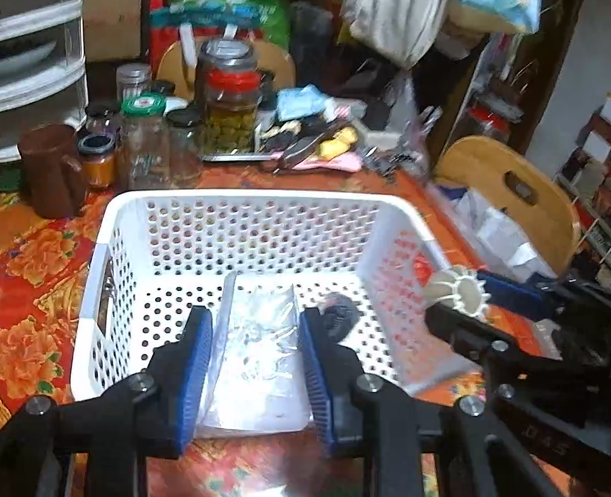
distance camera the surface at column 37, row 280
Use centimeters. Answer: 31.6
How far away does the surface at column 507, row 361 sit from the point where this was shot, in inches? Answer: 4.8
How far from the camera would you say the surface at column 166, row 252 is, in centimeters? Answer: 33.3
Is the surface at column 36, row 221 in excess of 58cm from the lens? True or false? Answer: false
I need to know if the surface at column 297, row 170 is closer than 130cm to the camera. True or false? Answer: true
